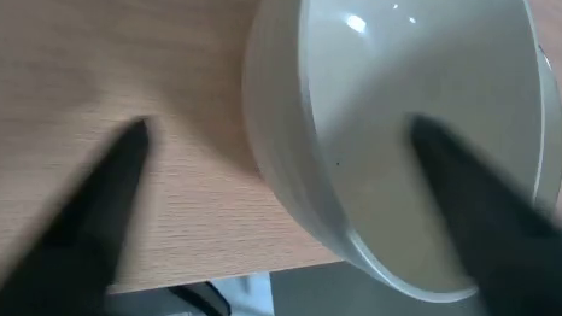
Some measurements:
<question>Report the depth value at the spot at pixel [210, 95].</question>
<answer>14.3 centimeters.</answer>
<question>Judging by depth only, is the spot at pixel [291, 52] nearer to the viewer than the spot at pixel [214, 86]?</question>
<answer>Yes.</answer>
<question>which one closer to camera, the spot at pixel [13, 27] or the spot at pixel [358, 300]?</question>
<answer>The spot at pixel [13, 27].</answer>
